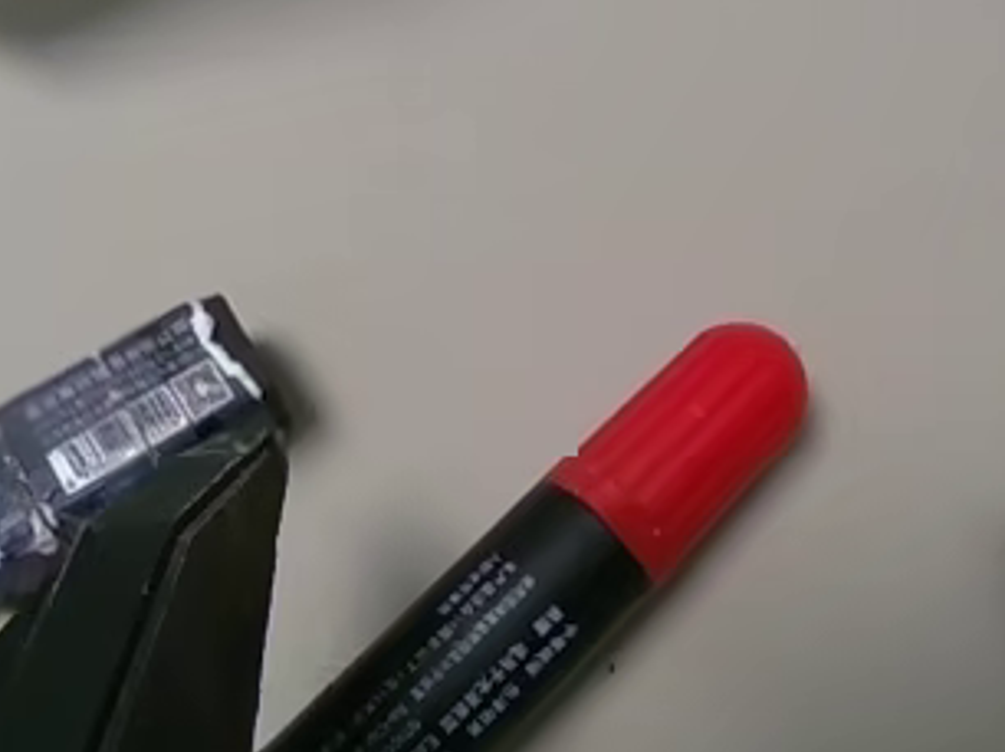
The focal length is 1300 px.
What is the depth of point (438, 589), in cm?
14.1
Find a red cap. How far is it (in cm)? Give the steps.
Pixel: (661, 471)
Endpoints: (643, 386), (747, 487)
Size in pixels = √((747 - 643)² + (487 - 386)²) = 145 px
True size ≈ 1.7 cm
Depth = focal length · true size / size in pixels = 1300 · 1.7 / 145 = 15.2 cm
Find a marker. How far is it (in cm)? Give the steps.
Pixel: (523, 615)
Endpoints: (386, 635), (501, 748)
Size in pixels = √((501 - 386)² + (748 - 635)²) = 161 px
True size ≈ 1.7 cm
Depth = focal length · true size / size in pixels = 1300 · 1.7 / 161 = 13.7 cm
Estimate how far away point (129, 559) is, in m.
0.093
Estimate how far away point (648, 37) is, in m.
0.173
